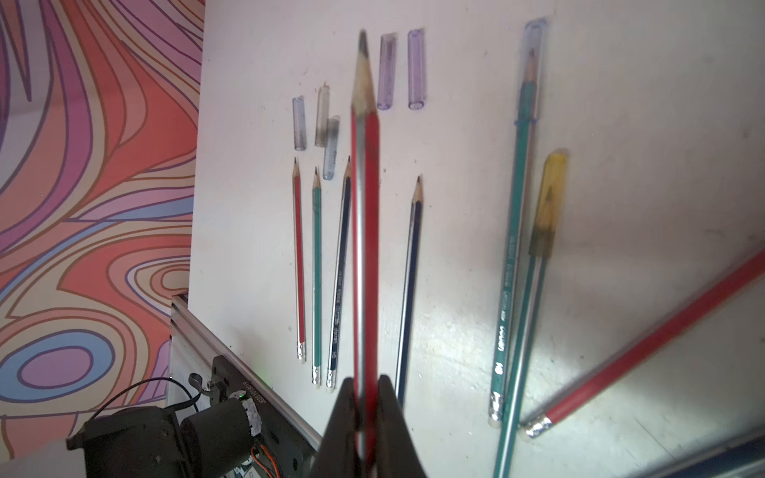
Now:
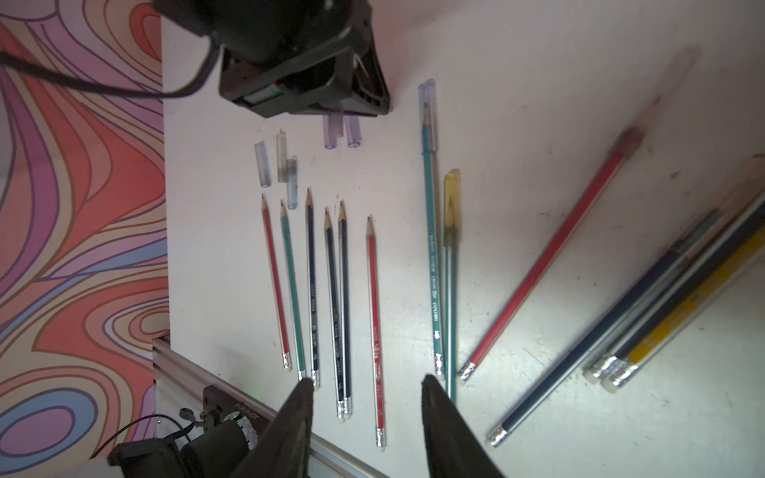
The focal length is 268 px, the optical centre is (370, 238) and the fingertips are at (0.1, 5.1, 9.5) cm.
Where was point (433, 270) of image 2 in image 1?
[507, 283]
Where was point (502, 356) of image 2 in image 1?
[595, 420]
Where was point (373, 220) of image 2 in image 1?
[425, 205]
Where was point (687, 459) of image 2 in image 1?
out of view
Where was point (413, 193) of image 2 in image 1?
[491, 176]
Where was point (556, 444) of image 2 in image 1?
out of view
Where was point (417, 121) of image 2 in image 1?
[515, 76]
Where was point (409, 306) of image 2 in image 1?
[462, 322]
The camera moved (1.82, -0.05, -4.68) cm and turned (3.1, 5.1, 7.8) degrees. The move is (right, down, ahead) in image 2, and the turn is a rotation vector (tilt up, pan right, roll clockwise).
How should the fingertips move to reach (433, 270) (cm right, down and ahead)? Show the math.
In image 1: (507, 283)
Lens distortion: small
Corrected for the turn = (507, 283) rotated by (-3.1, -5.1, -7.8) degrees = (485, 279)
Shift in x = 485 - 433 = 52 px
Pixels from centre = 485 - 370 = 115 px
Depth = (focal length × move right - pixels from centre × move ahead) / shift = (268 × 1.82 - 115 × (-4.68)) / 52 = (487.76 - (-538.2)) / 52 = 1025.96 / 52 = 19.7 cm
Right of the camera ≈ 4.7 cm
Down from the camera ≈ 2.2 cm
Offset = (right, down, depth) - fingertips = (4.7, 2.2, 19.7) - (0.1, 5.1, 9.5) = (4.6, -2.9, 10.2) cm
Between the fingers? no
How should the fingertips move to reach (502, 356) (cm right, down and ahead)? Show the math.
In image 1: (595, 420)
Lens distortion: small
Corrected for the turn = (595, 420) rotated by (-3.1, -5.1, -7.8) degrees = (586, 398)
Shift in x = 586 - 502 = 84 px
Pixels from centre = 586 - 370 = 216 px
Depth = (focal length × move right - pixels from centre × move ahead) / shift = (268 × 1.82 - 216 × (-4.68)) / 84 = (487.76 - (-1010.88)) / 84 = 1498.64 / 84 = 17.8 cm
Right of the camera ≈ 8.9 cm
Down from the camera ≈ 7.4 cm
Offset = (right, down, depth) - fingertips = (8.9, 7.4, 17.8) - (0.1, 5.1, 9.5) = (8.8, 2.3, 8.3) cm
Between the fingers? no
